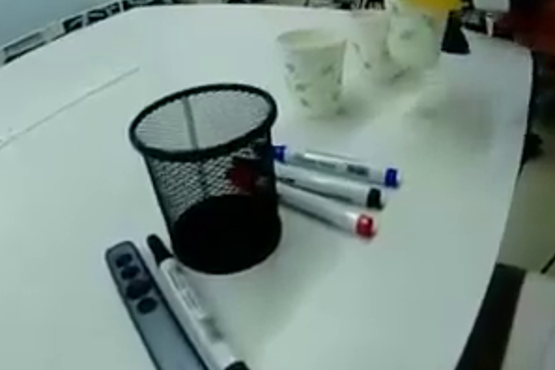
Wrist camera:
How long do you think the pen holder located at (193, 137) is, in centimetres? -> 12.6
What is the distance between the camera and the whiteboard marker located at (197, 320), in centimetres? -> 21.6
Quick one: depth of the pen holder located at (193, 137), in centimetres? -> 27.1
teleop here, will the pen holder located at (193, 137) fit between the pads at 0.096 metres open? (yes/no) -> Yes.
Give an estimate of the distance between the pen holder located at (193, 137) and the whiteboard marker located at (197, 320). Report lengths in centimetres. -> 12.5
